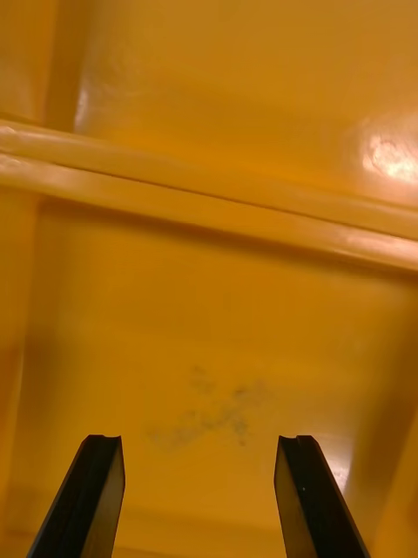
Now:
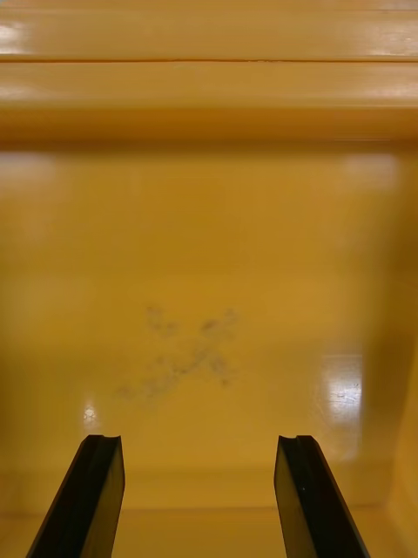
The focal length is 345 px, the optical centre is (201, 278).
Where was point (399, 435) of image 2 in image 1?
[379, 518]
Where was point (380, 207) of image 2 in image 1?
[392, 323]
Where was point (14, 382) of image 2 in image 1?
[61, 409]
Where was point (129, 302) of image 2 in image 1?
[179, 360]
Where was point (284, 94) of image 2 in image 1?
[351, 250]
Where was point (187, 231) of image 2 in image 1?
[241, 313]
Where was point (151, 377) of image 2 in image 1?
[181, 426]
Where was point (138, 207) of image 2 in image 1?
[207, 286]
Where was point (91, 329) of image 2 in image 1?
[142, 376]
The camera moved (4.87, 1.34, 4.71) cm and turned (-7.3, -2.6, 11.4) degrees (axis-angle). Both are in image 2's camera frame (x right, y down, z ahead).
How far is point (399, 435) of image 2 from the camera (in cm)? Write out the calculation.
Same point in image 1: (379, 518)
Lens distortion: small
Corrected for the turn = (379, 518) rotated by (7.3, 2.6, -11.4) degrees = (424, 425)
Shift in x = 424 - 399 = 25 px
Pixels from centre = 424 - 201 = 223 px
Depth = (focal length * move right - pixels from centre * move ahead) / shift = (345 * 4.87 - 223 * 4.71) / 25 = (1680.15 - 1050.33) / 25 = 629.82 / 25 = 25.2 cm
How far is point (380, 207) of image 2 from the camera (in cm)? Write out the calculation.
Same point in image 1: (392, 323)
Lens distortion: small
Corrected for the turn = (392, 323) rotated by (7.3, 2.6, -11.4) degrees = (414, 239)
Shift in x = 414 - 380 = 34 px
Pixels from centre = 414 - 201 = 213 px
Depth = (focal length * move right - pixels from centre * move ahead) / shift = (345 * 4.87 - 213 * 4.71) / 34 = (1680.15 - 1003.23) / 34 = 676.92 / 34 = 19.9 cm
